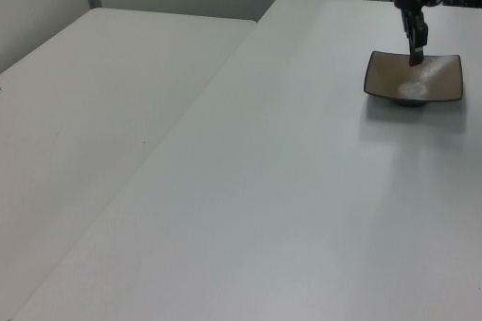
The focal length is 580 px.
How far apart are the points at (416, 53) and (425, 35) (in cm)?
6.6
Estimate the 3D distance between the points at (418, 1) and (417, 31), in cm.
6.1
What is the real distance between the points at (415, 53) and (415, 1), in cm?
12.9
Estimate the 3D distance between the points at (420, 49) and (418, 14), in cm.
8.8
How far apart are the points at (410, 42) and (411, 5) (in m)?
0.122
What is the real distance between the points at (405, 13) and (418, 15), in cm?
4.8
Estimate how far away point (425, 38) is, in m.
1.205
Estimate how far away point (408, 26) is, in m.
1.225
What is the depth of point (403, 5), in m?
1.188
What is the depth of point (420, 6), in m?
1.183
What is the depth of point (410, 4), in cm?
118.1
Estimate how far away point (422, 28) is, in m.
1.182
